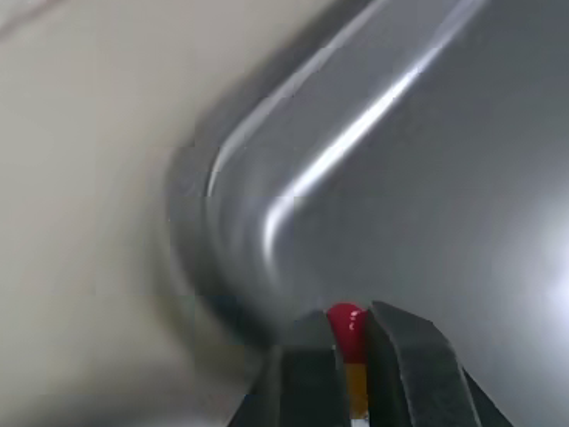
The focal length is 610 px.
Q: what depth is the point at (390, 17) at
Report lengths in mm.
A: 200mm from the camera.
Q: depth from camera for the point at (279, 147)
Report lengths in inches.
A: 6.7in.
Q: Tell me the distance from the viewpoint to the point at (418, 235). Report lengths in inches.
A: The camera is 7.0in from the point at (418, 235).
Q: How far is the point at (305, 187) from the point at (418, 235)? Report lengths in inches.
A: Approximately 1.4in.
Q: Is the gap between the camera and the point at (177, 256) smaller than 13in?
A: Yes
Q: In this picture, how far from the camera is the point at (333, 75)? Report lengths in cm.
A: The depth is 18.3cm.
